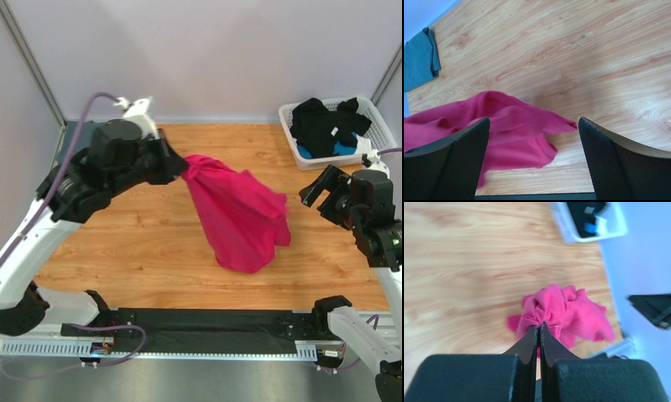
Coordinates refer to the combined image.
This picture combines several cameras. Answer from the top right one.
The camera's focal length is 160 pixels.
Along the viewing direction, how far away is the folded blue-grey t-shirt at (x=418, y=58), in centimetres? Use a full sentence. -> From the viewpoint of this photo, the folded blue-grey t-shirt at (x=418, y=58) is 67.4 centimetres away.
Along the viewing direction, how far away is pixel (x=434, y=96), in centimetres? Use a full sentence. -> Pixel (x=434, y=96) sits 67.6 centimetres from the camera.
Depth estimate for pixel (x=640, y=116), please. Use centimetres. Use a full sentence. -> From the lens, pixel (x=640, y=116) is about 33.8 centimetres away.
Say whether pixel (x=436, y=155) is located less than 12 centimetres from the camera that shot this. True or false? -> true
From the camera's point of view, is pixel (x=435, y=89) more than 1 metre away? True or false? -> false
